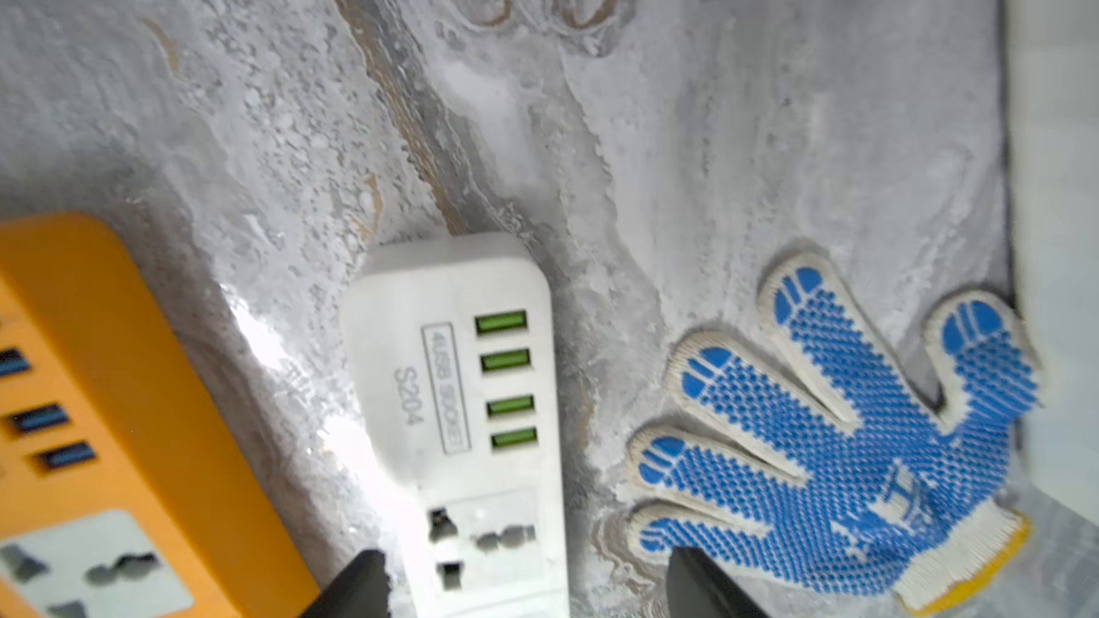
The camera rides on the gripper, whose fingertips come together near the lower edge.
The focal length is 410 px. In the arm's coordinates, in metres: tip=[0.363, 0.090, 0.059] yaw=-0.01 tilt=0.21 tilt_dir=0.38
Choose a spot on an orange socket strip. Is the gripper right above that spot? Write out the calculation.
Orange socket strip: at (124, 544)
Where the gripper would land: (517, 503)
Gap right in the image ≈ -0.098 m
Gap up in the image ≈ 0.002 m
Image right, in the arm's axes = (cos(yaw), sin(yaw)) = (cos(-0.01), sin(-0.01)) = (1.000, -0.010)
Image up, in the arm's axes = (-sin(yaw), cos(yaw)) = (0.010, 1.000)
Move = gap right × image right + gap up × image up = -0.098 × (1.000, -0.010) + 0.002 × (0.010, 1.000) = (-0.098, 0.003) m
Goal = tip + move = (0.363, 0.090) + (-0.098, 0.003) = (0.265, 0.093) m
Length of the move = √((-0.098)² + 0.003²) = 0.098 m
Lined up (within 0.02 m)? 0.098 ≥ 0.02, so no
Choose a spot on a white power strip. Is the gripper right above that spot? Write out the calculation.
White power strip: at (445, 303)
Where the gripper would land: (517, 503)
Gap right in the image ≈ -0.015 m
Gap up in the image ≈ 0.057 m
Image right, in the arm's axes = (cos(yaw), sin(yaw)) = (cos(-0.01), sin(-0.01)) = (1.000, -0.010)
Image up, in the arm's axes = (-sin(yaw), cos(yaw)) = (0.010, 1.000)
Move = gap right × image right + gap up × image up = -0.015 × (1.000, -0.010) + 0.057 × (0.010, 1.000) = (-0.014, 0.057) m
Goal = tip + move = (0.363, 0.090) + (-0.014, 0.057) = (0.349, 0.147) m
Length of the move = √((-0.014)² + 0.057²) = 0.059 m
Lined up (within 0.02 m)? 0.059 ≥ 0.02, so no
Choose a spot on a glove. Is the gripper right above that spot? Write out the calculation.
Glove: at (847, 501)
Where the gripper would land: (517, 503)
Gap right in the image ≈ 0.149 m
Gap up in the image ≈ -0.045 m
Image right, in the arm's axes = (cos(yaw), sin(yaw)) = (cos(-0.01), sin(-0.01)) = (1.000, -0.010)
Image up, in the arm's axes = (-sin(yaw), cos(yaw)) = (0.010, 1.000)
Move = gap right × image right + gap up × image up = 0.149 × (1.000, -0.010) + (-0.045) × (0.010, 1.000) = (0.149, -0.046) m
Goal = tip + move = (0.363, 0.090) + (0.149, -0.046) = (0.512, 0.044) m
Length of the move = √(0.149² + (-0.046)²) = 0.156 m
Lined up (within 0.02 m)? 0.156 ≥ 0.02, so no
